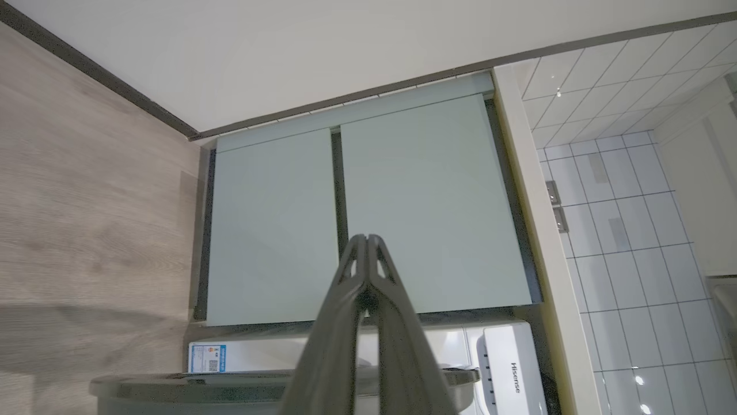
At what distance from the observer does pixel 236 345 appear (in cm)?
63.1

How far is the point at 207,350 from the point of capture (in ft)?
2.098

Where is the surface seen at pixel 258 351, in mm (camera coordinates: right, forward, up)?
(-244, 627, -337)

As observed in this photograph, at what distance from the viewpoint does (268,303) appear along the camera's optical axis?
2.179ft

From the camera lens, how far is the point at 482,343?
53.4 centimetres

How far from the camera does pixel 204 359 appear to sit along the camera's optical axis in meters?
0.632

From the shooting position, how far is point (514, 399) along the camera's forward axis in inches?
19.65

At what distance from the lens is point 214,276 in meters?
0.712

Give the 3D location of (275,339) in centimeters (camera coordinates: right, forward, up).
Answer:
(-20.0, 61.3, -30.2)

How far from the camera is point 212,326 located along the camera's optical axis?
694 mm
